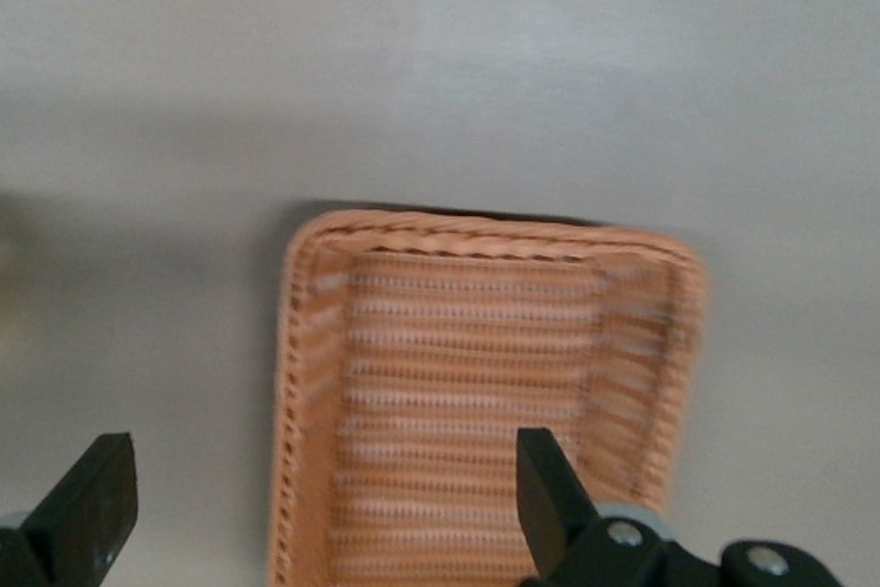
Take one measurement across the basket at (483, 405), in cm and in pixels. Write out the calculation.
Actual size ~ 24.6 cm
Edges: (276, 405), (681, 421)
Apparent size = sqrt((681 - 276)**2 + (421 - 405)**2) = 405 px
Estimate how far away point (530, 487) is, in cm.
13.5
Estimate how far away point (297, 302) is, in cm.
37.7
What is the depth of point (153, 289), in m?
0.426
